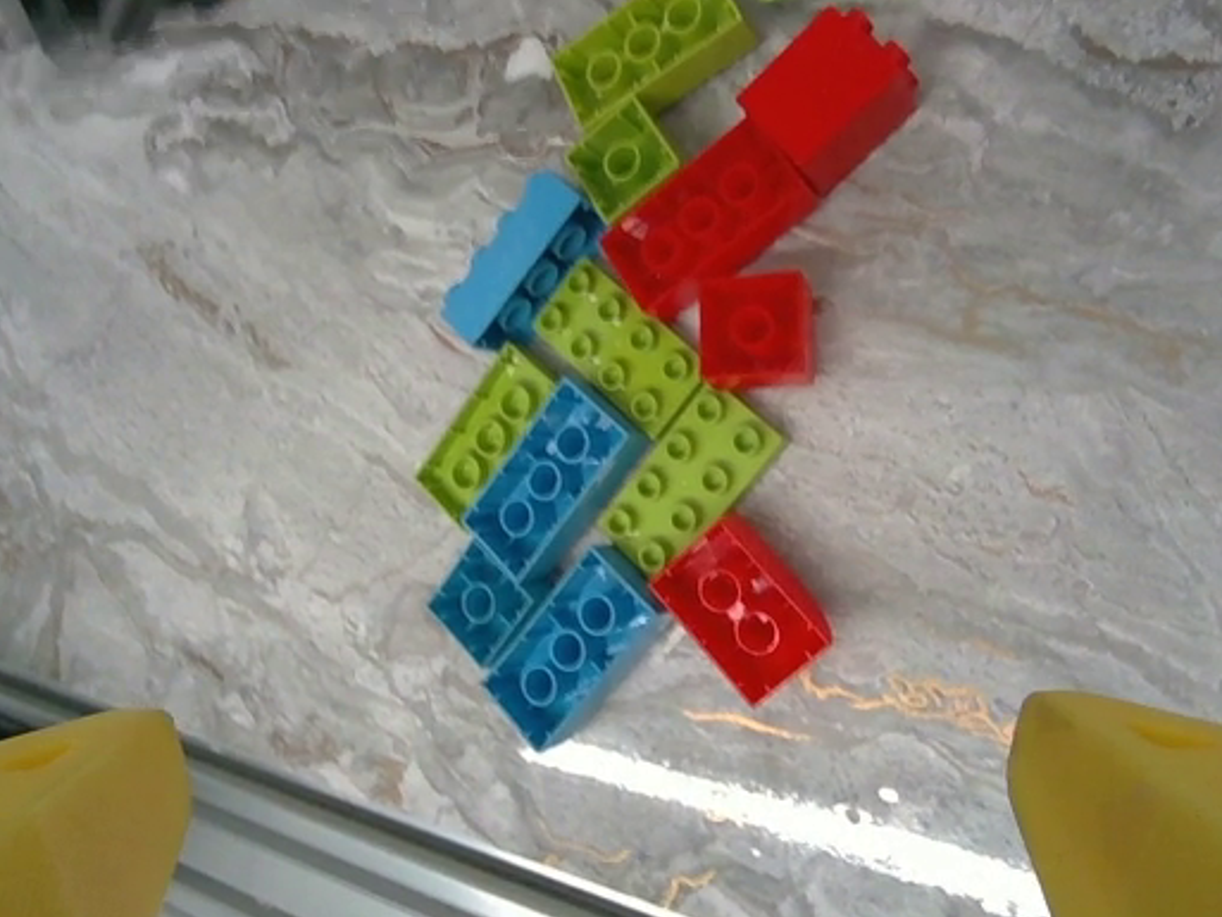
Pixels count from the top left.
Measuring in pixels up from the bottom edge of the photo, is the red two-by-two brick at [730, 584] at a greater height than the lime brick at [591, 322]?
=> no
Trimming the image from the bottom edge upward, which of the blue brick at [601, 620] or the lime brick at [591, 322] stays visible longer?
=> the lime brick
